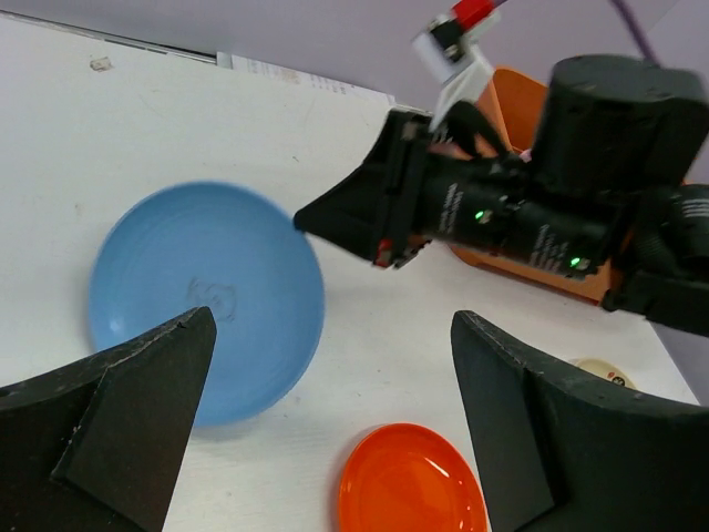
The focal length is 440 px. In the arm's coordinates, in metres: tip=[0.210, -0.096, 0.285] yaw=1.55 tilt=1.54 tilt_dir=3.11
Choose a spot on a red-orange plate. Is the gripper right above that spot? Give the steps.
Red-orange plate: at (407, 482)
Spot straight below the gripper: (198, 478)
Offset right in the image ≈ 0.189 m
Offset up in the image ≈ 0.013 m
Image right, in the arm's axes = (cos(yaw), sin(yaw)) = (cos(1.55), sin(1.55)) = (0.021, 1.000)
Image up, in the arm's axes = (-sin(yaw), cos(yaw)) = (-1.000, 0.021)
Move = offset right × image right + offset up × image up = 0.189 × (0.021, 1.000) + 0.013 × (-1.000, 0.021) = (-0.009, 0.189) m
Target = tip + move = (0.210, -0.096) + (-0.009, 0.189) = (0.201, 0.093) m
Length of the move = √((-0.009)² + 0.189²) = 0.189 m
Lined up (within 0.02 m)? 0.189 ≥ 0.02, so no
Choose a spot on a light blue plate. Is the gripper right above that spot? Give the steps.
Light blue plate: at (197, 244)
Spot straight below the gripper: (198, 478)
Offset right in the image ≈ -0.048 m
Offset up in the image ≈ 0.163 m
Image right, in the arm's axes = (cos(yaw), sin(yaw)) = (cos(1.55), sin(1.55)) = (0.021, 1.000)
Image up, in the arm's axes = (-sin(yaw), cos(yaw)) = (-1.000, 0.021)
Move = offset right × image right + offset up × image up = -0.048 × (0.021, 1.000) + 0.163 × (-1.000, 0.021) = (-0.164, -0.045) m
Target = tip + move = (0.210, -0.096) + (-0.164, -0.045) = (0.046, -0.141) m
Length of the move = √((-0.164)² + (-0.045)²) = 0.170 m
Lined up (within 0.02 m)? 0.170 ≥ 0.02, so no
